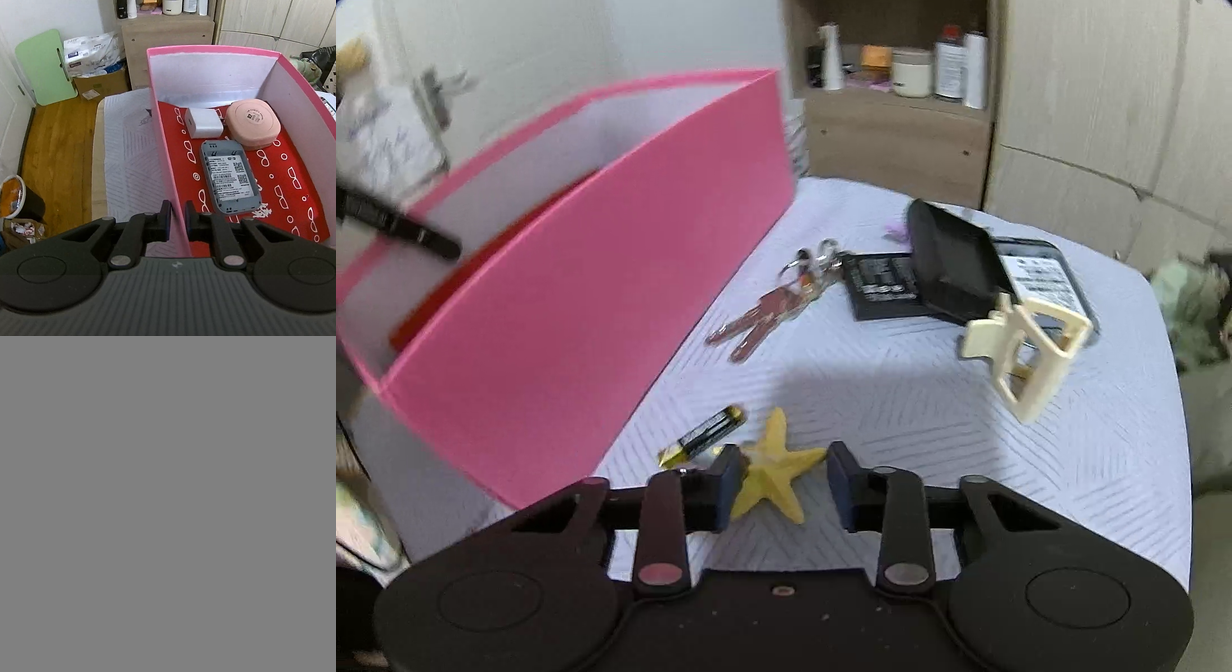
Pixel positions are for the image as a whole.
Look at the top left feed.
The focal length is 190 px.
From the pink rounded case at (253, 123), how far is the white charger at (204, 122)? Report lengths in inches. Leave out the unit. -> 3
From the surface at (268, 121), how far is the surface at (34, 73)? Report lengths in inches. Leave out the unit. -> 60
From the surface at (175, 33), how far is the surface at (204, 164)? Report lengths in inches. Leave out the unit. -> 34
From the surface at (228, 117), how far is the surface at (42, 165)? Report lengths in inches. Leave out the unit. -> 48
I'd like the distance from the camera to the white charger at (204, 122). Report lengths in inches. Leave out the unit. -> 10
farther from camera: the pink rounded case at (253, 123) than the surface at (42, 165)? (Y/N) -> N
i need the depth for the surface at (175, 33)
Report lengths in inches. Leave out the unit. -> 31
